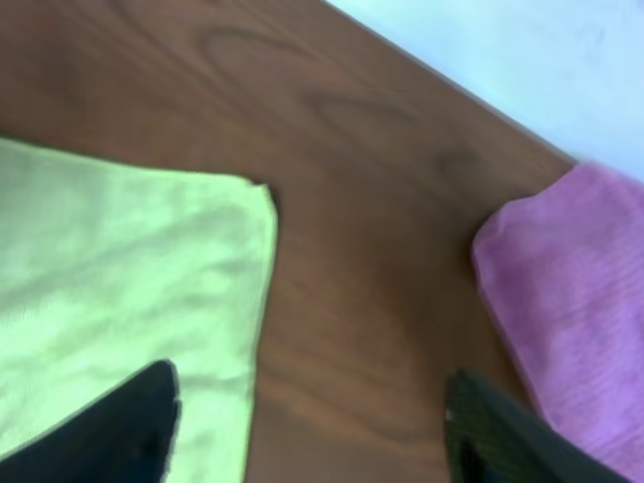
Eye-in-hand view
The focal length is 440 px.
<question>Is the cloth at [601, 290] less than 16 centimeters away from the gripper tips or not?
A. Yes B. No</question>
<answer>B</answer>
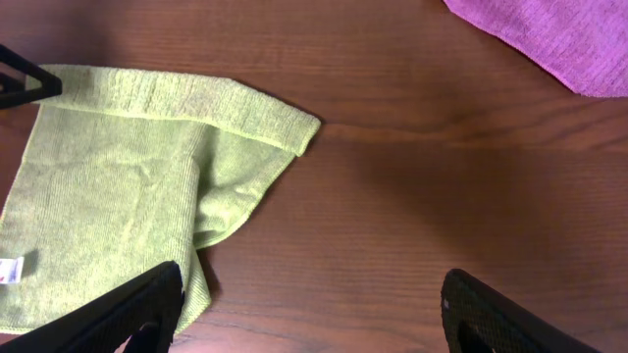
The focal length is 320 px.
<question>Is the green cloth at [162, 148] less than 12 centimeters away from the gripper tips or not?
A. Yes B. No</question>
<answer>B</answer>
